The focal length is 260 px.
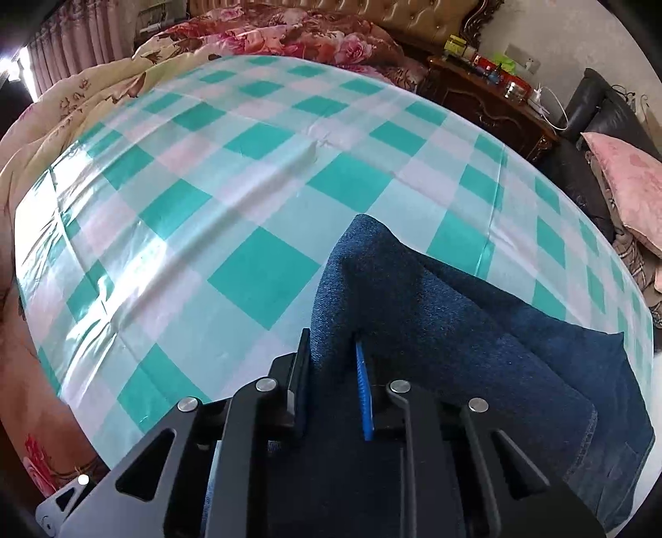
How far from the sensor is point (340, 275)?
0.426 ft

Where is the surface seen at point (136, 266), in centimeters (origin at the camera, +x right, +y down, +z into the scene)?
(-15.3, -0.6, 15.6)

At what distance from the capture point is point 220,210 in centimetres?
18.5

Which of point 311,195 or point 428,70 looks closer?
point 311,195

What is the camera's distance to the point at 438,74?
0.642m

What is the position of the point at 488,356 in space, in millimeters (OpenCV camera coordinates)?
(98, 51, 133)

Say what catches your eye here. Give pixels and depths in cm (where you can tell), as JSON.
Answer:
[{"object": "dark carved wooden nightstand", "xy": [488, 99], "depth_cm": 61.7}, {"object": "dark blue denim pants", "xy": [435, 314], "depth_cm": 14.2}, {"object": "floral bedspread", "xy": [269, 29]}]

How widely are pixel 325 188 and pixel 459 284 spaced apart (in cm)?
12.9

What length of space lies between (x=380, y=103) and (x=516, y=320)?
32.3 centimetres

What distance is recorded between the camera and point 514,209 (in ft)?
0.765

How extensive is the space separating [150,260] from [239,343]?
0.100 meters

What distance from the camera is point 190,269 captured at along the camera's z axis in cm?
16.0

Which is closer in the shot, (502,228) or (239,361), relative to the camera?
(239,361)

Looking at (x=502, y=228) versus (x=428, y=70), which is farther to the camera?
(x=428, y=70)

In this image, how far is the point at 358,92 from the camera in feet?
1.024

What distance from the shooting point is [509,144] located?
700 mm

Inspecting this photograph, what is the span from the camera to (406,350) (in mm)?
134

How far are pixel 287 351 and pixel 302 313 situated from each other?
0.025 meters
